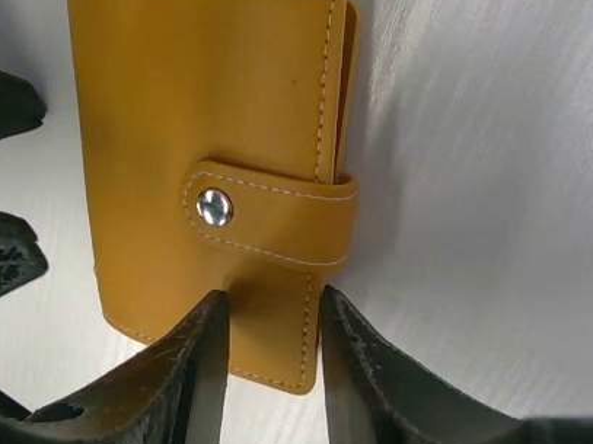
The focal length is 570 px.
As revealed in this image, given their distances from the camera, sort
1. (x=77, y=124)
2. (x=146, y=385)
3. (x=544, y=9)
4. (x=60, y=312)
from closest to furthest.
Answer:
(x=146, y=385), (x=544, y=9), (x=77, y=124), (x=60, y=312)

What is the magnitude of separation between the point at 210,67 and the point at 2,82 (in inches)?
3.03

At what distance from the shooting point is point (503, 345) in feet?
0.469

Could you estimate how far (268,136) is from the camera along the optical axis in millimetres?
130

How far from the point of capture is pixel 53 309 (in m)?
0.216

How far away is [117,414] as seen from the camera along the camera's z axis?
2.82 inches

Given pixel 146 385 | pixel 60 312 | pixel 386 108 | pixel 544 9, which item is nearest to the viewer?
pixel 146 385

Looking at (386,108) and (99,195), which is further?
(99,195)

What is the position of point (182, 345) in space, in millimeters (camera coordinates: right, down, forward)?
(-20, 22, 102)

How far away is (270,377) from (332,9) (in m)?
0.098

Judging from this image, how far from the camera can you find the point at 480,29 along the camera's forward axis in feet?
0.387

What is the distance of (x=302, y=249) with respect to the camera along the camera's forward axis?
0.446 ft

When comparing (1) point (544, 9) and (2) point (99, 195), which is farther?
(2) point (99, 195)

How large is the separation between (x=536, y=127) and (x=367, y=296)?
0.200 feet

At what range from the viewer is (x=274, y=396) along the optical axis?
184 mm

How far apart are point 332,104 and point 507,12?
3.9 centimetres

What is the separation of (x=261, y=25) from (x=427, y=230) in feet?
0.203

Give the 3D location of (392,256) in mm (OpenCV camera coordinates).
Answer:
(25, 9, 147)

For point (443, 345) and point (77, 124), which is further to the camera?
point (77, 124)

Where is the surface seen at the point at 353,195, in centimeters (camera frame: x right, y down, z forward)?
(1.3, -0.6, 13.4)

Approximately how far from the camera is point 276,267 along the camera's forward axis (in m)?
0.142

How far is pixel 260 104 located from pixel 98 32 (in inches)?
1.86

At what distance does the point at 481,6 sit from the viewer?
116 mm
